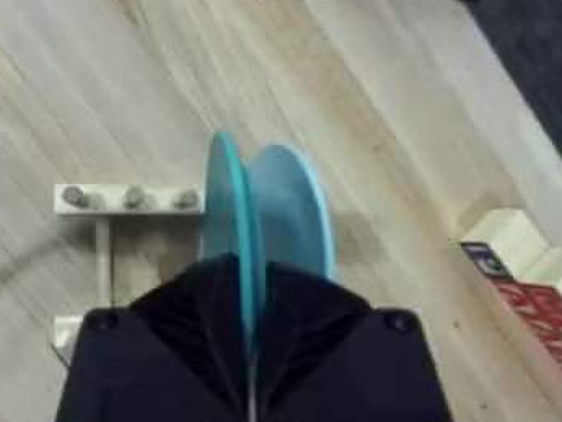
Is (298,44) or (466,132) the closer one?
(298,44)

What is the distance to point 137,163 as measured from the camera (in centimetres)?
32.2

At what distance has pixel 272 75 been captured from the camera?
0.34 metres

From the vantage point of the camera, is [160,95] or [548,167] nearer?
[160,95]

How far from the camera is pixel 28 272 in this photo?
0.30m

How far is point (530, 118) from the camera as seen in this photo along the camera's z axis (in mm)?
389

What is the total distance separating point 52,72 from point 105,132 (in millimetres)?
41

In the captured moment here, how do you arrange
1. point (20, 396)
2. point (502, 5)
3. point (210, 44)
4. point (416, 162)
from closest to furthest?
point (20, 396), point (210, 44), point (416, 162), point (502, 5)

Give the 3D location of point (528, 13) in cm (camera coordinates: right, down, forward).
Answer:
(56.8, -45.4, 142.7)

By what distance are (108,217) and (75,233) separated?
2.1 cm

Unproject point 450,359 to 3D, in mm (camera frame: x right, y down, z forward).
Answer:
(102, 90, 366)

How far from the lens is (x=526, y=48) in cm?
142.1

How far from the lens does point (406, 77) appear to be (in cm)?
36.8

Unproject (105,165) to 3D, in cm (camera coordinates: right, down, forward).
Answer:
(-9.5, -2.5, 31.7)

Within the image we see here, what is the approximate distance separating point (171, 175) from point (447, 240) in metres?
0.17

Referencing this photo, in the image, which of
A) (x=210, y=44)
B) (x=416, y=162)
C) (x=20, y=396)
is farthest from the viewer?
(x=416, y=162)

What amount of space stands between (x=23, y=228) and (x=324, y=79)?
0.618 feet

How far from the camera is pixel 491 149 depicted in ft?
1.25

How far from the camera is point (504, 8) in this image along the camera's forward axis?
1410mm

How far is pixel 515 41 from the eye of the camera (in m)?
1.41

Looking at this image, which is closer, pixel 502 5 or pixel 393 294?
pixel 393 294

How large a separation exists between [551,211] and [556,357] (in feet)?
0.30

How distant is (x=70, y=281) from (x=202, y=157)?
9.8 centimetres
